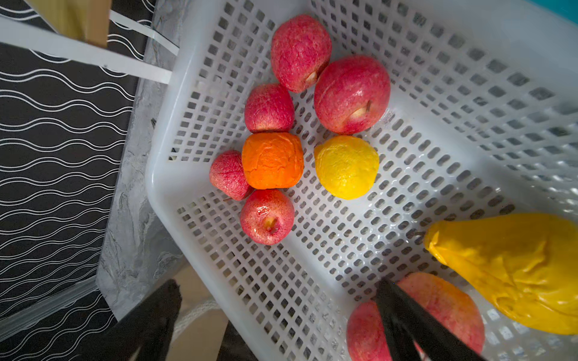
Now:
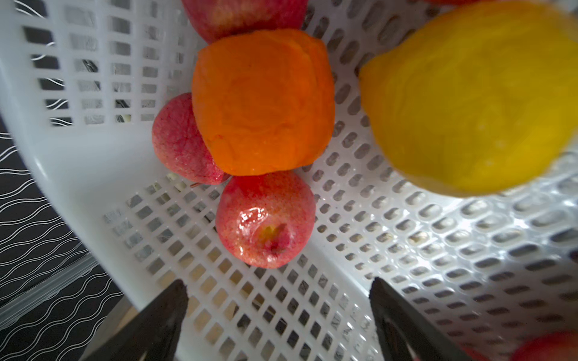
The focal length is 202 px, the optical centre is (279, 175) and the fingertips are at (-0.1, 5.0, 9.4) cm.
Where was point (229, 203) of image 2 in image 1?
[251, 203]
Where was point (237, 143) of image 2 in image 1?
[262, 172]
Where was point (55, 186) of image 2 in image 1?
[155, 190]
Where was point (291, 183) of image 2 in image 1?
[282, 197]
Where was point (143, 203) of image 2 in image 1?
[196, 206]
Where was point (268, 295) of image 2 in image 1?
[264, 268]
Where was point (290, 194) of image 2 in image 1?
[282, 202]
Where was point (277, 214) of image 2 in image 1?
[274, 211]
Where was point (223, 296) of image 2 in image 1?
[238, 263]
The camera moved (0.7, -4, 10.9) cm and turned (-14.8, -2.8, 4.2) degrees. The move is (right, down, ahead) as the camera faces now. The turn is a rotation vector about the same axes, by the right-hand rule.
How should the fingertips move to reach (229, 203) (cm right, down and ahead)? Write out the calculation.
Same point in image 1: (251, 203)
Lens distortion: small
With the camera's turn undone = (251, 203) rotated by (14.8, 2.8, -4.2) degrees = (261, 152)
Parallax in y = 152 - 203 = -51 px
Pixels from centre = 152 - 175 = -23 px
Depth = (focal length × move down - pixels from centre × move ahead) / parallax = (202 × (-4) - (-23) × 10.9) / (-51) = (-808 - (-250.7)) / (-51) = -557.3 / (-51) = 10.9 cm
Right of the camera = (x - centre x) × depth / focal length = (229 - 279) × 10.9 / 202 = -2.7 cm
Down from the camera = (y - centre y) × depth / focal length = (203 - 175) × 10.9 / 202 = 1.5 cm
From the fingertips = (right, down, depth) - fingertips = (-2.7, 1.5, 10.9) - (-0.1, 5.0, 9.4) = (-2.6, -3.5, 1.5) cm
Between the fingers? no
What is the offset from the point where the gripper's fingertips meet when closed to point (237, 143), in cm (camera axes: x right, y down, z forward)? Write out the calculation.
Same point in image 1: (262, 172)
Lens distortion: small
With the camera's turn undone = (262, 172) rotated by (14.8, 2.8, -4.2) degrees = (269, 119)
Parallax in x = 269 - 237 = 32 px
Pixels from centre = 269 - 279 = -10 px
Depth = (focal length × move right - pixels from centre × move ahead) / parallax = (202 × 0.7 - (-10) × 10.9) / 32 = (141.4 - (-109)) / 32 = 250.4 / 32 = 7.8 cm
Right of the camera = (x - centre x) × depth / focal length = (237 - 279) × 7.8 / 202 = -1.6 cm
Down from the camera = (y - centre y) × depth / focal length = (143 - 175) × 7.8 / 202 = -1.2 cm
From the fingertips = (right, down, depth) - fingertips = (-1.6, -1.2, 7.8) - (-0.1, 5.0, 9.4) = (-1.5, -6.2, -1.6) cm
Between the fingers? no
